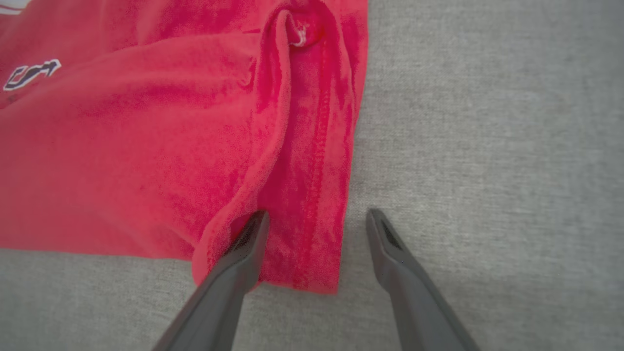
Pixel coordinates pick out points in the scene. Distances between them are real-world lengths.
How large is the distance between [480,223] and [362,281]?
2.10 inches

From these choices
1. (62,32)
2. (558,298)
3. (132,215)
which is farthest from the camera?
(62,32)

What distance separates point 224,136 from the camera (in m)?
0.117

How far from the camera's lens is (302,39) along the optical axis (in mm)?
117

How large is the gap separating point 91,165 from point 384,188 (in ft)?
0.511

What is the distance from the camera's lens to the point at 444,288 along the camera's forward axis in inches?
3.69

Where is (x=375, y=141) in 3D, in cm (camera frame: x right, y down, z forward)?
(3.0, -1.6, 11.2)

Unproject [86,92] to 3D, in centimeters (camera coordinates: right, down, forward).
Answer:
(-12.7, -4.7, 13.3)

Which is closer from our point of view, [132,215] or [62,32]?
[132,215]

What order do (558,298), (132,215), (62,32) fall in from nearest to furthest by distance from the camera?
(558,298)
(132,215)
(62,32)

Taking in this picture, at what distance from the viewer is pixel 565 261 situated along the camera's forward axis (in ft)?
0.287

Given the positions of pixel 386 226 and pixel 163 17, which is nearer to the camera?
pixel 386 226

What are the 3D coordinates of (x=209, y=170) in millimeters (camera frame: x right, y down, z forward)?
(-48, -2, 116)

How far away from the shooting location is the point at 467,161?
103mm

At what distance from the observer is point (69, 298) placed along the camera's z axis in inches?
5.19

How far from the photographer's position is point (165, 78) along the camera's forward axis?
125 millimetres

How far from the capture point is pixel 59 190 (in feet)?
0.430

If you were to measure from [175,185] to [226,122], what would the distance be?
40mm

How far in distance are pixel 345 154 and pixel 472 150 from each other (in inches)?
2.15

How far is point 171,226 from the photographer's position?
0.114m

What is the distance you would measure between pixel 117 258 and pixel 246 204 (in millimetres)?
86

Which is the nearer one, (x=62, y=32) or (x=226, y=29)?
(x=226, y=29)

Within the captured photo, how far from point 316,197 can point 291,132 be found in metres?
0.032
